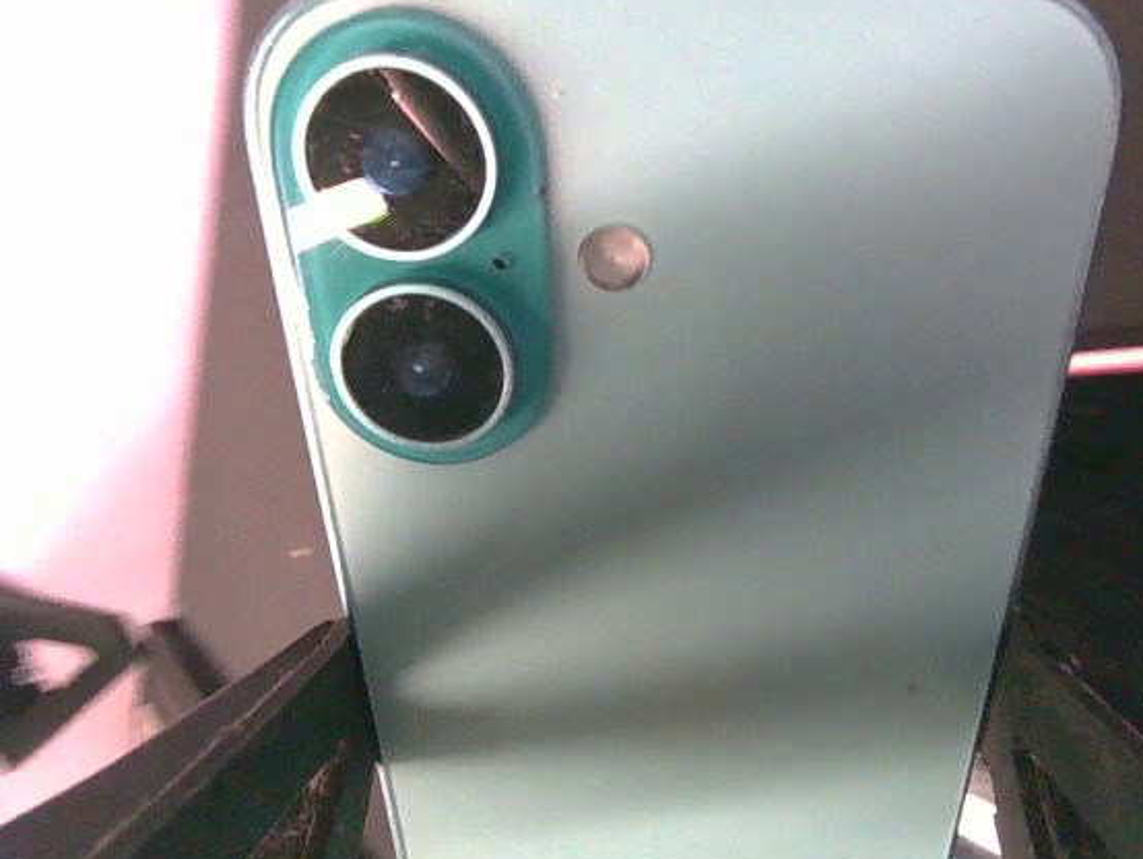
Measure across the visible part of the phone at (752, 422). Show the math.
Real size ≈ 6.8 cm
Opposite edges: (306, 422), (1051, 422)
Apparent size = 1051 - 306 = 745 px
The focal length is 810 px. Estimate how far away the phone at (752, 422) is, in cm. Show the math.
Depth = focal length × real size / apparent size = 810 × 6.8 / 745 = 7.4 cm
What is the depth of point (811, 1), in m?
0.060
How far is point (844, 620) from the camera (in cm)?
8.2
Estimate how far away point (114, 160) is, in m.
0.634
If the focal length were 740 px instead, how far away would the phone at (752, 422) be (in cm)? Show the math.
Depth = focal length × real size / apparent size = 740 × 6.8 / 745 = 6.8 cm
